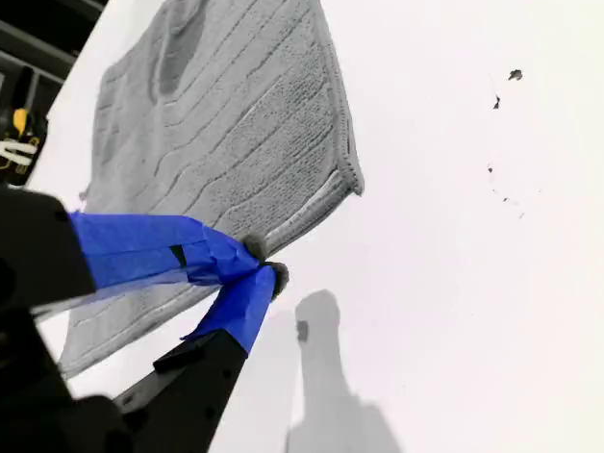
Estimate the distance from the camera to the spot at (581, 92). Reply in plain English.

In camera coordinates, the spot at (581, 92) has a depth of 11.0cm.

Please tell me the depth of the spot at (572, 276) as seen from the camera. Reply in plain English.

Looking through the camera, the spot at (572, 276) is about 10.1cm away.

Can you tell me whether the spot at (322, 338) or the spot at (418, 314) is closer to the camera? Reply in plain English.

Of the spot at (322, 338) and the spot at (418, 314), the camera is closer to the spot at (418, 314).

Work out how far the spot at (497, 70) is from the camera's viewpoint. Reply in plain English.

The distance from the camera to the spot at (497, 70) is 12.9cm.

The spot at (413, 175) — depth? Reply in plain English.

The estimated depth of the spot at (413, 175) from the camera is 13.9cm.

